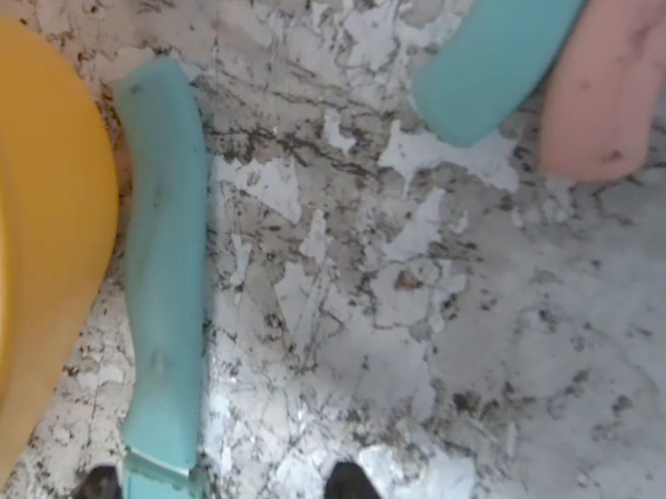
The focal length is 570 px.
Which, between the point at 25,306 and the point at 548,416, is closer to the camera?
the point at 25,306

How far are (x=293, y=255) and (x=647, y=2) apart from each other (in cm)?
7.7

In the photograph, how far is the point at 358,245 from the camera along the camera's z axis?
12.8 centimetres

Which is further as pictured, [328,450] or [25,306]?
[328,450]

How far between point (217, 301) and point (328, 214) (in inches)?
1.25

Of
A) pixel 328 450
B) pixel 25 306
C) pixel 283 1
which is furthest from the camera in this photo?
pixel 328 450

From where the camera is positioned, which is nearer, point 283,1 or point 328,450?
point 283,1

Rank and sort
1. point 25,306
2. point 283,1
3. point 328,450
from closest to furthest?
point 25,306 < point 283,1 < point 328,450

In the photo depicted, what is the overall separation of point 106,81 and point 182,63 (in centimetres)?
1.9

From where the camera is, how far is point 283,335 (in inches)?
5.21

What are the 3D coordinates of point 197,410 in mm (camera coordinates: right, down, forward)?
(-32, 34, 131)

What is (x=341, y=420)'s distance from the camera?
13.6 centimetres

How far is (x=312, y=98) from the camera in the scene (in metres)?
0.12

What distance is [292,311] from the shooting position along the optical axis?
0.13 meters

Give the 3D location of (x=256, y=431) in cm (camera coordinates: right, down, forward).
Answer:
(-1.9, 3.9, 13.7)

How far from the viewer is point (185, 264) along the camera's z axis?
0.12 metres

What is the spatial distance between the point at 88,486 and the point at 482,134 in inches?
3.54

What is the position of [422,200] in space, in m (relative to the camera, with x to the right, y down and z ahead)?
(0.017, -0.010, 0.125)

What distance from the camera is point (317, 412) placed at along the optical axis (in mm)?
136

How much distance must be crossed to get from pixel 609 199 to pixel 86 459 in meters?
0.13

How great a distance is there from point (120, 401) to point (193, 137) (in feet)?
0.21

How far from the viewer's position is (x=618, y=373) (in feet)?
0.43

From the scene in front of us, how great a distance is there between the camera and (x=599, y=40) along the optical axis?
4.29 inches
